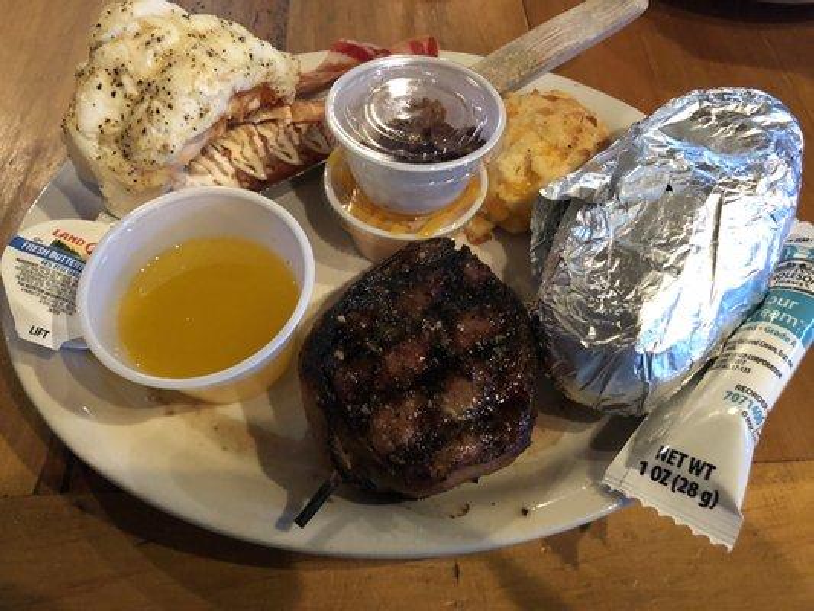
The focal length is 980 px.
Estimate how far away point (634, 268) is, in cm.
27.5
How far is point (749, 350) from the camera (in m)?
0.280
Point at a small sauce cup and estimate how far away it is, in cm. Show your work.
Location: (171, 232)
Endpoints: (77, 306), (312, 254)
Size in pixels = sqrt((312 - 77)**2 + (306 - 254)**2) = 241 px
Real size ~ 7.2 cm
Depth = focal length * real size / size in pixels = 980 * 7.2 / 241 = 29.3 cm
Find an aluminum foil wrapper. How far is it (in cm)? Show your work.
Location: (663, 245)
Endpoints: (565, 391), (764, 95)
Size in pixels = sqrt((764 - 565)**2 + (391 - 95)**2) = 357 px
Real size ~ 10.2 cm
Depth = focal length * real size / size in pixels = 980 * 10.2 / 357 = 28.0 cm
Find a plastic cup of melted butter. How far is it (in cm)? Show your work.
Location: (199, 294)
Endpoints: (83, 327), (312, 260)
Size in pixels = sqrt((312 - 83)**2 + (327 - 260)**2) = 239 px
Real size ~ 7.2 cm
Depth = focal length * real size / size in pixels = 980 * 7.2 / 239 = 29.5 cm
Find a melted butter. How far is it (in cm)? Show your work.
Location: (205, 306)
Endpoints: (121, 339), (290, 272)
Size in pixels = sqrt((290 - 121)**2 + (339 - 272)**2) = 182 px
Real size ~ 5.5 cm
Depth = focal length * real size / size in pixels = 980 * 5.5 / 182 = 29.6 cm
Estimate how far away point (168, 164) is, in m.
0.305
